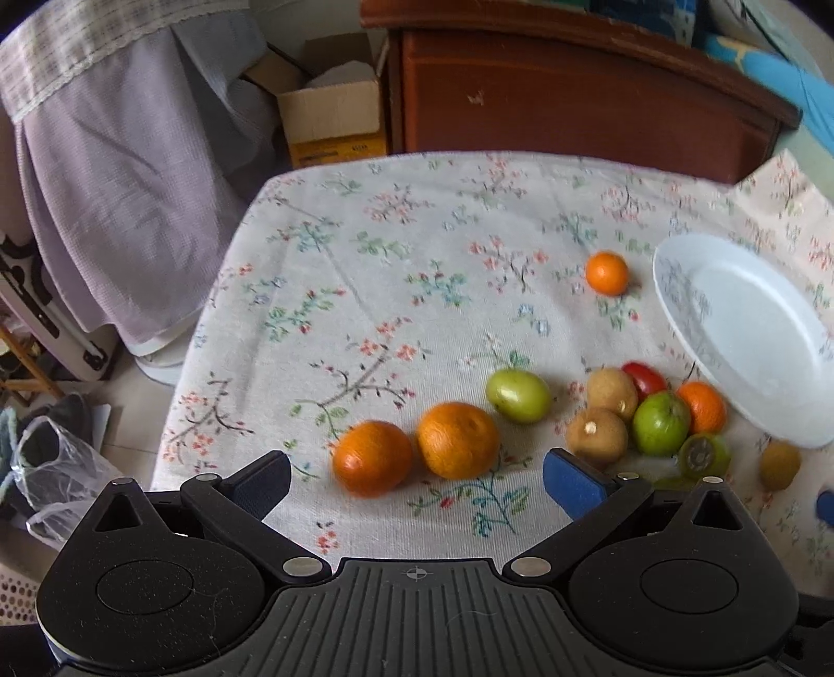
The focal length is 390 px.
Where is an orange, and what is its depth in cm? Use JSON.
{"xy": [458, 438], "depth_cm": 14.8}
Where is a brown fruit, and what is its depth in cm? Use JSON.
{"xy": [598, 433], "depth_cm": 15.1}
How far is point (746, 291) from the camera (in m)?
0.235
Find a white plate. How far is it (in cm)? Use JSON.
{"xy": [719, 330], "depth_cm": 20.9}
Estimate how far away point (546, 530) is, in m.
0.148
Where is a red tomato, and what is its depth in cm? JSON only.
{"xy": [650, 381], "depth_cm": 17.2}
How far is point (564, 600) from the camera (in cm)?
5.2
